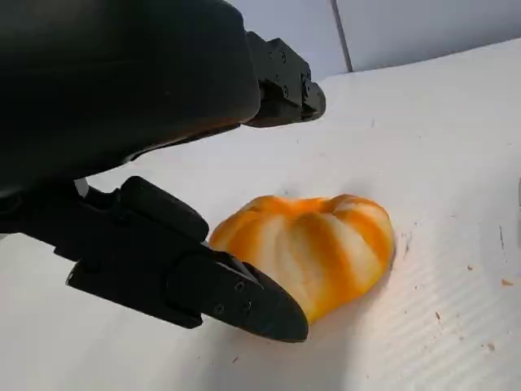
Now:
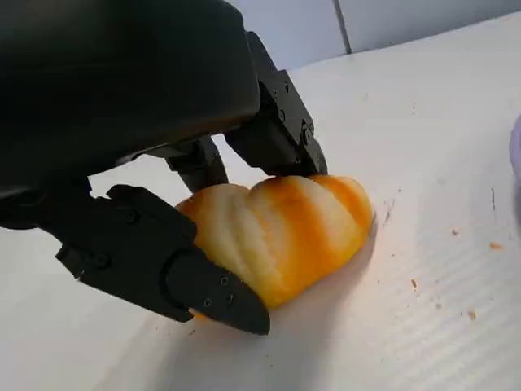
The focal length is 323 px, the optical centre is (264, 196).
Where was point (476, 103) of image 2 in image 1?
[479, 137]
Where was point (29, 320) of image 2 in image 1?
[61, 343]
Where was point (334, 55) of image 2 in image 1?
[336, 73]
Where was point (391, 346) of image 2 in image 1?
[423, 374]
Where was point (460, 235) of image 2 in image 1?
[474, 270]
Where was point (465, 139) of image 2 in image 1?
[471, 174]
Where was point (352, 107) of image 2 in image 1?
[360, 131]
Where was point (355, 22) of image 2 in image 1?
[357, 42]
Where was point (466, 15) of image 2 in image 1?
[462, 41]
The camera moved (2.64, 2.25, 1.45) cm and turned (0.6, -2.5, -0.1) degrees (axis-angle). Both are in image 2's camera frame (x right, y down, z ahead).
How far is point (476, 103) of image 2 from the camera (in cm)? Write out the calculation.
Match in image 1: (479, 137)
Lens distortion: small
With the camera's turn undone = (479, 137) rotated by (-0.6, 2.5, 0.1) degrees = (500, 139)
Shift in y = 139 - 103 = 36 px
Pixels from centre = 139 - 196 = -57 px
Depth = (focal length · move down - pixels from centre · move ahead) / shift = (323 · 2.25 - (-57) · 1.45) / 36 = (726.75 - (-82.65)) / 36 = 809.4 / 36 = 22.5 cm
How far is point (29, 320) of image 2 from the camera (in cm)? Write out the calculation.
Match in image 1: (61, 343)
Lens distortion: small
With the camera's turn undone = (61, 343) rotated by (-0.6, 2.5, 0.1) degrees = (79, 343)
Shift in x = 79 - 29 = 50 px
Pixels from centre = 79 - 264 = -185 px
Depth = (focal length · move right - pixels from centre · move ahead) / shift = (323 · 2.64 - (-185) · 1.45) / 50 = (852.72 - (-268.25)) / 50 = 1120.97 / 50 = 22.4 cm
